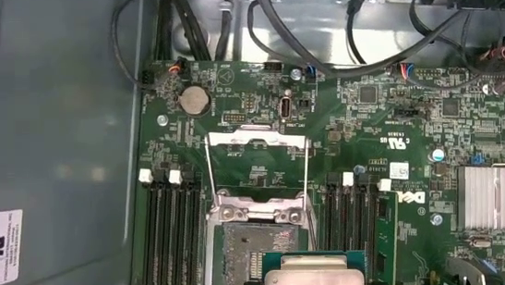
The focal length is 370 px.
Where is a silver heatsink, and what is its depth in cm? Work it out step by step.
Location: (495, 194)
Endpoints: (494, 167), (494, 229)
Size in the image = 229 - 167 = 62 px
Real size: about 4.0 cm
Distance = focal length * real size / size in the image = 370 * 4.0 / 62 = 23.9 cm
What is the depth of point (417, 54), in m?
0.272
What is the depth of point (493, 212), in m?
0.240
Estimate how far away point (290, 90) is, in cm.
25.2
